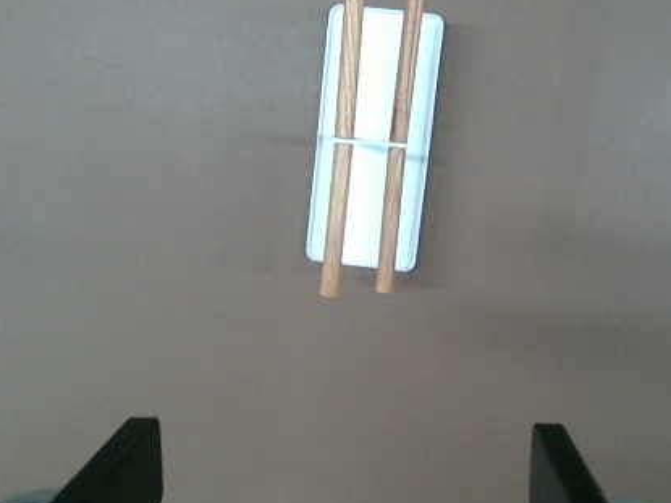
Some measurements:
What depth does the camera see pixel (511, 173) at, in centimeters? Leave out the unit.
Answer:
58.1
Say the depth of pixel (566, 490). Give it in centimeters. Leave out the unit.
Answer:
11.9
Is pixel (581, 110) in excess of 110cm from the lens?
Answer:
nope
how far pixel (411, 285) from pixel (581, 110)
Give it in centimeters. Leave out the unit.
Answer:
23.1
